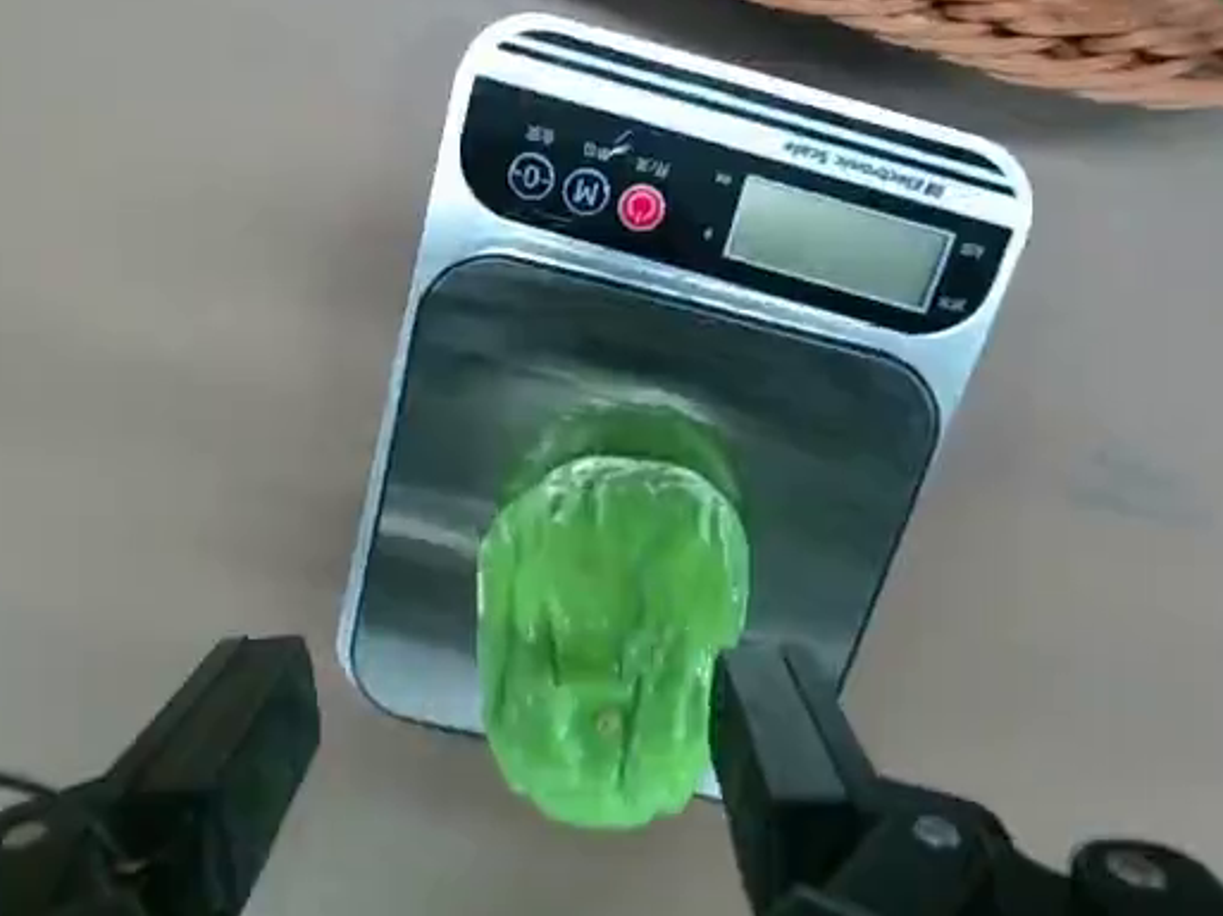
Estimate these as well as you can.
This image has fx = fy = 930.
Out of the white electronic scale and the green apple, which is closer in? The green apple.
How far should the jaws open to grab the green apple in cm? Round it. Roughly 6 cm.
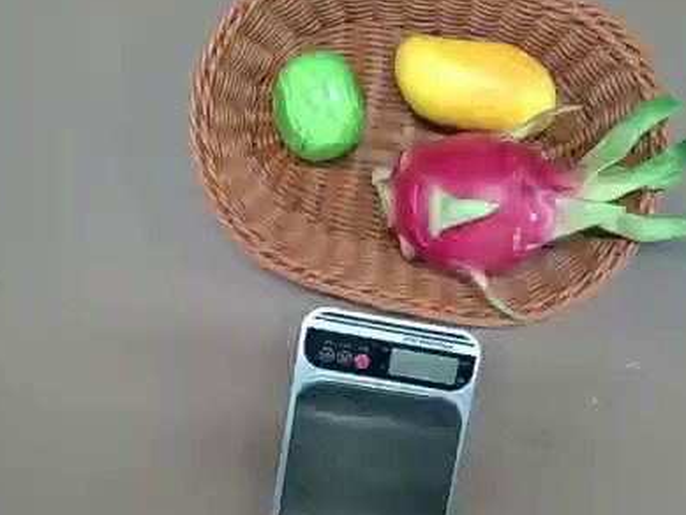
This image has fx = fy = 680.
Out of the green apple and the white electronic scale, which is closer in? The green apple.
